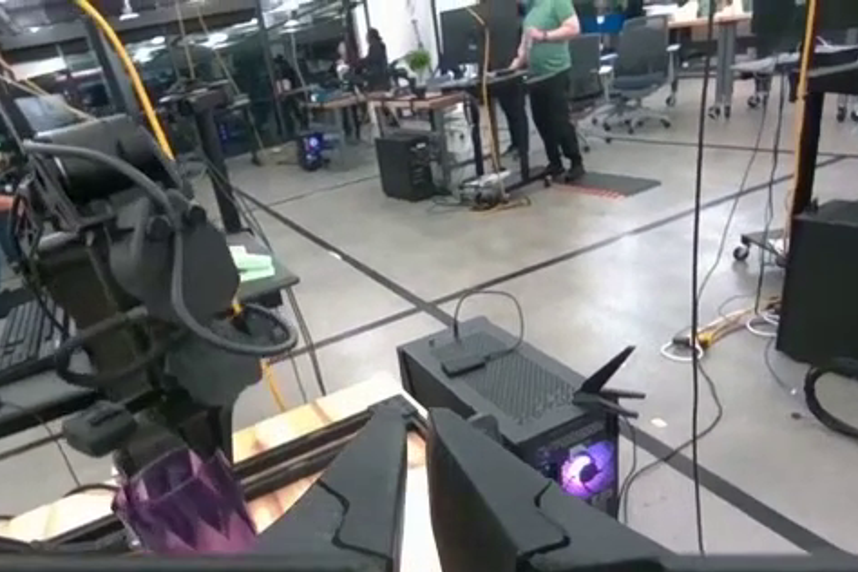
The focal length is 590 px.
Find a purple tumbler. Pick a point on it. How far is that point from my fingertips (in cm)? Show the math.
Where the fingertips would meet: pixel (424, 430), depth ≈ 10.9 cm
Purple tumbler: pixel (180, 505), depth ≈ 43.7 cm
Ahead = object depth − fingertip depth = 43.7 − 10.9 = 32.8 cm
Right of the fingertips ≈ -15.0 cm
Down from the fingertips ≈ 11.2 cm
Total distance = √(ahead² + right² + down²) = √(32.8² + (-15.0)² + 11.2²) = 37.8 cm
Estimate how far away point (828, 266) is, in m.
2.017
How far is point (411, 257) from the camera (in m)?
4.119
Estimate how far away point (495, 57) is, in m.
4.764
